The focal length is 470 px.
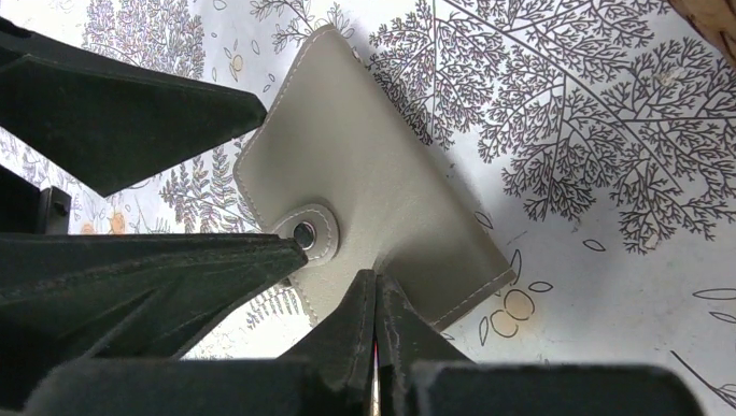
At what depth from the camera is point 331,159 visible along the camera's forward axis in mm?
158

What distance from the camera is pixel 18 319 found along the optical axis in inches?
4.49

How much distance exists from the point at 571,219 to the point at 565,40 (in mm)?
49

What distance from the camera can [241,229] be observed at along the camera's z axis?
0.223 meters

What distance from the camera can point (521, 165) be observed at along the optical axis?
0.134m

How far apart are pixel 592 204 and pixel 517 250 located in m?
0.025

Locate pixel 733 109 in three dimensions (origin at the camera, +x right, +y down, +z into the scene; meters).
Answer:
(0.082, -0.022, 0.102)

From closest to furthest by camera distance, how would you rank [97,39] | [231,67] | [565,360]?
1. [565,360]
2. [231,67]
3. [97,39]

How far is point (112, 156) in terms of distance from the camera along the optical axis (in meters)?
0.176

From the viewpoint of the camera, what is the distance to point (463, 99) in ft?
0.477

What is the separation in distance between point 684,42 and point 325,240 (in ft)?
0.368

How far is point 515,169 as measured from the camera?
5.33 inches

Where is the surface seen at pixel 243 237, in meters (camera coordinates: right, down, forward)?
(-0.035, 0.008, 0.133)

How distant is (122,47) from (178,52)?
6.6 cm

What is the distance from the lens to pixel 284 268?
139 millimetres

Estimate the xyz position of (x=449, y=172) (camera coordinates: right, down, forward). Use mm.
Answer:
(26, -11, 150)

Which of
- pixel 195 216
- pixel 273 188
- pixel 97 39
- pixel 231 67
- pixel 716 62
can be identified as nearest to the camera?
pixel 716 62

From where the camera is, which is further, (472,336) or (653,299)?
(472,336)

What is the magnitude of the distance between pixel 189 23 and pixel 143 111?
3.85 inches

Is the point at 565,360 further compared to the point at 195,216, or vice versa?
the point at 195,216

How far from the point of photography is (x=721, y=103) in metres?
0.104

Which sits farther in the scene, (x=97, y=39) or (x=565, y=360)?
(x=97, y=39)

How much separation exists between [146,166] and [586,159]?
157 mm
